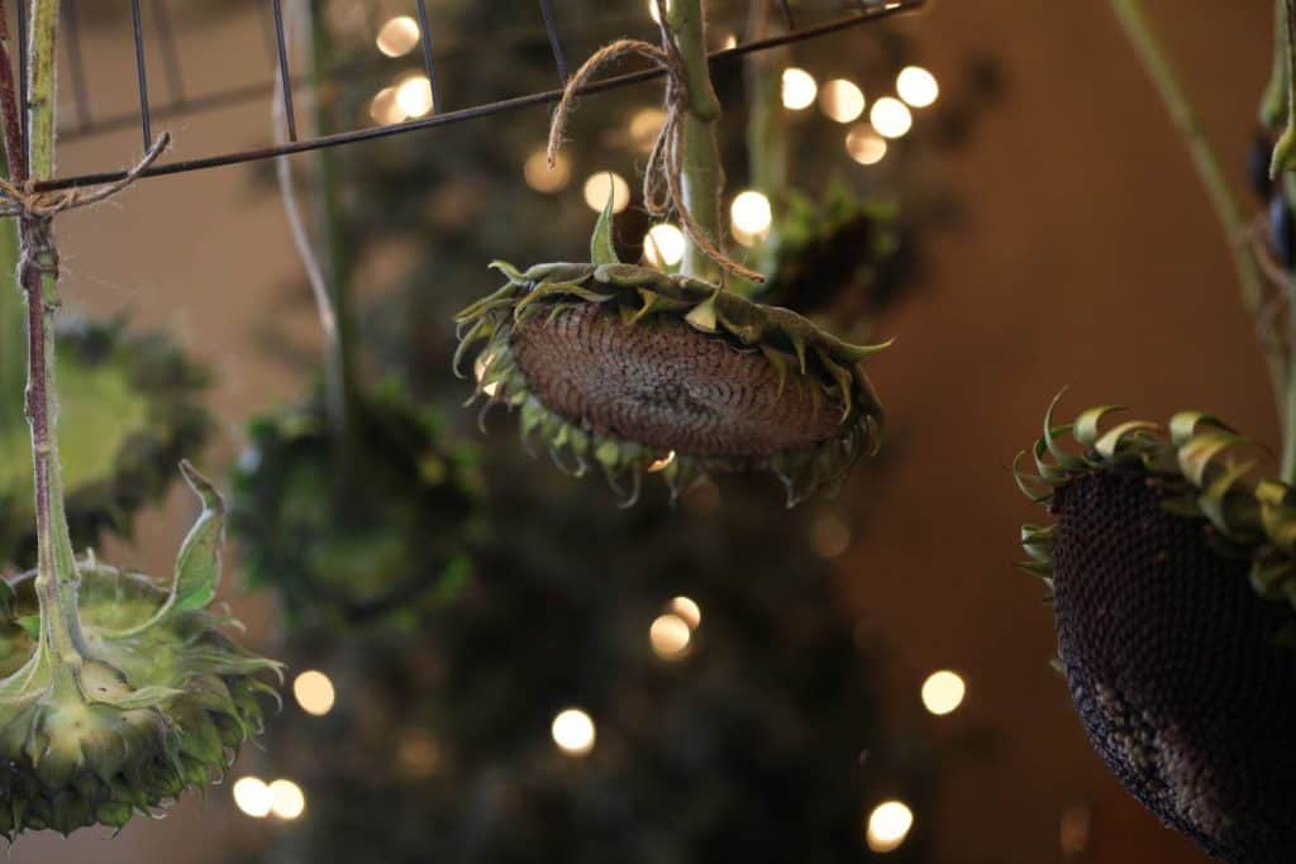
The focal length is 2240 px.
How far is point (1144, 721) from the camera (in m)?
0.748
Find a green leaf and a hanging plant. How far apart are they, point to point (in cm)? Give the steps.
Green leaf: at (604, 233), depth ≈ 76.3 cm
Hanging plant: at (356, 514), depth ≈ 119.1 cm
Gap across the image ≈ 17.9 cm
Depth gap = 119.1 - 76.3 = 42.8 cm
Total distance = sqrt(gap across the image^2 + depth gap^2) = sqrt(17.9^2 + 42.8^2) = 46.4 cm
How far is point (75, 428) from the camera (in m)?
1.077
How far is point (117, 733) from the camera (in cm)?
76.3
